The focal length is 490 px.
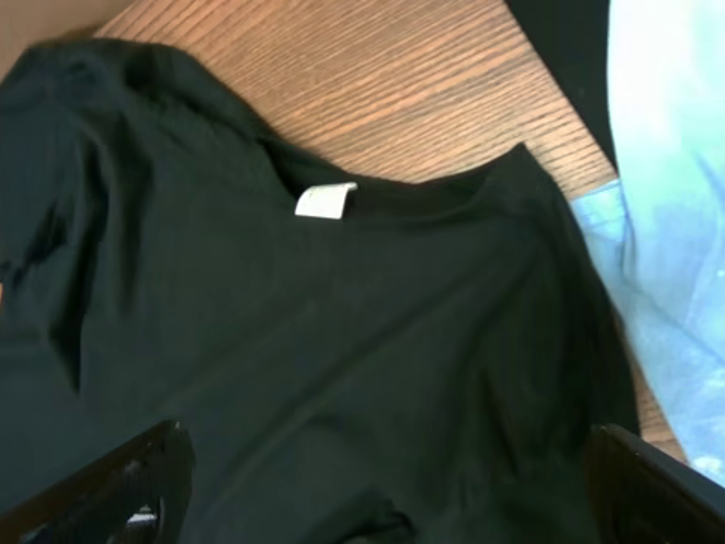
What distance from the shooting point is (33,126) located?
0.393 metres

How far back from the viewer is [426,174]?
277mm

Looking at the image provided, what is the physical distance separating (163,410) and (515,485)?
24.4 cm

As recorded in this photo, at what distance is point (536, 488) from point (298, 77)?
0.275 meters

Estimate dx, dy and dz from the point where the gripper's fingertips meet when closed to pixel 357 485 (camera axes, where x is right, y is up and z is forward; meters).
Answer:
(-0.007, -0.092, 0.196)

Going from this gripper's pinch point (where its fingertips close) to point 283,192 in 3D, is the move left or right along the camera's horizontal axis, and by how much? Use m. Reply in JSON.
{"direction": "left", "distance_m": 0.054}

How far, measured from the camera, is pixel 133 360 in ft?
1.211

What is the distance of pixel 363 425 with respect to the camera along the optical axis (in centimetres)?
28.9

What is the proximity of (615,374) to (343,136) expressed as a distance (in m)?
0.201

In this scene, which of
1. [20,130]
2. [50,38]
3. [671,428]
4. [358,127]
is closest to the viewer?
[671,428]

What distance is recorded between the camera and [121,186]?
0.349 metres

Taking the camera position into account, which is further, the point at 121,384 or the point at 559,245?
the point at 121,384

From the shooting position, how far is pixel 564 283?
0.804 feet

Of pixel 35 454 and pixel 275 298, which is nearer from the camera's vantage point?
pixel 275 298

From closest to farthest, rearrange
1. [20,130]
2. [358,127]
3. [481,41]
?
1. [481,41]
2. [358,127]
3. [20,130]

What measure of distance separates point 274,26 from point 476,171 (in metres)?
0.162

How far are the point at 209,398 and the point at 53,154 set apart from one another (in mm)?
225

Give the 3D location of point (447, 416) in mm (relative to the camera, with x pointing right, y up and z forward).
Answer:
(47, -80, 269)

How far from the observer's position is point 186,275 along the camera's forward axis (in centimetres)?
34.4

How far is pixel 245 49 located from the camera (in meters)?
0.321

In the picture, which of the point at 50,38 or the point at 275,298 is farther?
the point at 50,38

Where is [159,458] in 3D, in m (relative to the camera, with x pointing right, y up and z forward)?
(-0.034, -0.031, 0.084)

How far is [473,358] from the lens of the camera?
264 mm

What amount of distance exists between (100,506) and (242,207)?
10.54 inches

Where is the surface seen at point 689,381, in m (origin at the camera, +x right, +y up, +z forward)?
(0.158, -0.053, 0.227)

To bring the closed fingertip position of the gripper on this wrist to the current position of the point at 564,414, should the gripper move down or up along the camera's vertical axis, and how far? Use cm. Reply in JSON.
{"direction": "down", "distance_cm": 3.9}

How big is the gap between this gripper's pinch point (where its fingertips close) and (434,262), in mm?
183
